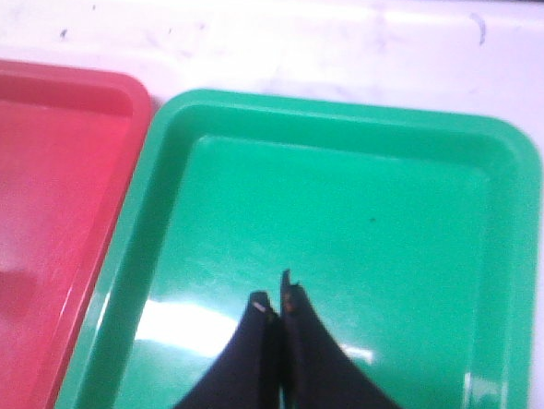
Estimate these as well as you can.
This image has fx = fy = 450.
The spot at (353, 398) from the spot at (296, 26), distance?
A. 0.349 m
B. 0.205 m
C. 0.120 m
A
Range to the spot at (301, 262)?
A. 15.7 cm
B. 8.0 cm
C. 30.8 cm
C
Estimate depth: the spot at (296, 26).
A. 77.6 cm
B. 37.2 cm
B
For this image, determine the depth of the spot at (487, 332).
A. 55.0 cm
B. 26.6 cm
B
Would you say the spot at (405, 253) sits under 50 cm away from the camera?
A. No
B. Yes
B
